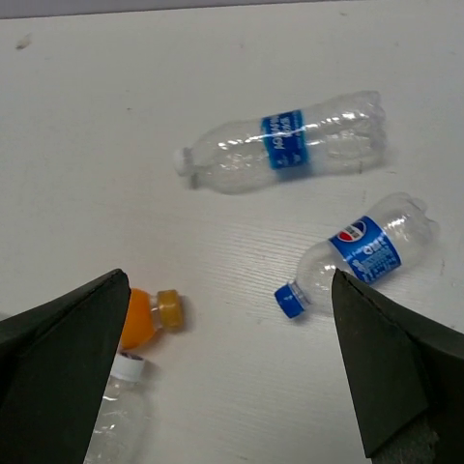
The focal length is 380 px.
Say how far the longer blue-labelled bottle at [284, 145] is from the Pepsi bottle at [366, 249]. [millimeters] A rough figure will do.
134
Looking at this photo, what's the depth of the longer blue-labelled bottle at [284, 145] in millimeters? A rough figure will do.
381
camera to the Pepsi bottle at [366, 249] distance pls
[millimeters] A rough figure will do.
325
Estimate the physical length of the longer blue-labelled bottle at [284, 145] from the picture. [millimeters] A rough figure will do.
221
